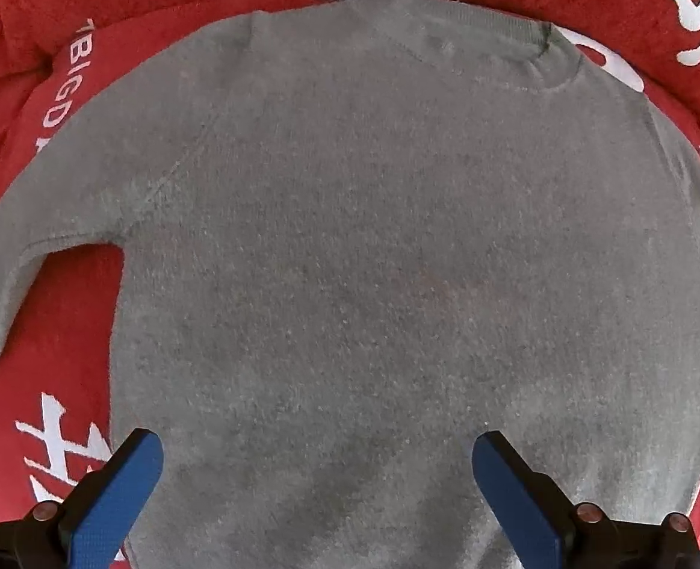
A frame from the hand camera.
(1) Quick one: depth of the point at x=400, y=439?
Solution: 16.4 cm
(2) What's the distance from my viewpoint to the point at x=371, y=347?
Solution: 17.3 cm
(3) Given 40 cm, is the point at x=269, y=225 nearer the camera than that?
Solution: yes
